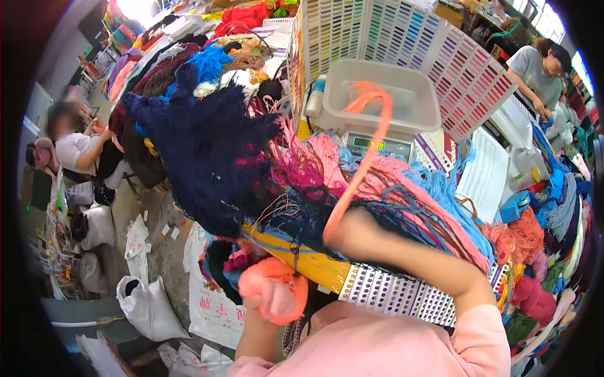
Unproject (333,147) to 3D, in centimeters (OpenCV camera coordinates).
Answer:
(4.8, -8.9, 45.9)

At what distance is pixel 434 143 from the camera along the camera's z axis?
471 millimetres

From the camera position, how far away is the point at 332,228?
343mm

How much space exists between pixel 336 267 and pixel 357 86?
18.60 inches

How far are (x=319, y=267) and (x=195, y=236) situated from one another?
3.271ft

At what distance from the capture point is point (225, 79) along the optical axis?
0.38 meters

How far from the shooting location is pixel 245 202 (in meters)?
0.43

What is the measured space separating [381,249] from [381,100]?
37.3 centimetres

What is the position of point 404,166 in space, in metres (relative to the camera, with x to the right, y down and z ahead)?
(0.227, -0.044, 0.442)

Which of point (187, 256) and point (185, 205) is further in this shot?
point (187, 256)

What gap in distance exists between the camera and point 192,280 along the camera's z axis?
961 mm

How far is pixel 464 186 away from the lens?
0.43m

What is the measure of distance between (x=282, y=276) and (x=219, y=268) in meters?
0.58

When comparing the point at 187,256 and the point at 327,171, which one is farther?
the point at 187,256

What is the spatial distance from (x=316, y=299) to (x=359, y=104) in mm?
535

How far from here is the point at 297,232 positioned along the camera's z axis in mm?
443

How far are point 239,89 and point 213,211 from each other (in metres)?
0.28

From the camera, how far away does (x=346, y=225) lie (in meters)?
0.33

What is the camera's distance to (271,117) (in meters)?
0.42

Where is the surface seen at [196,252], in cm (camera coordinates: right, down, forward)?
(-74.8, 43.9, 101.7)
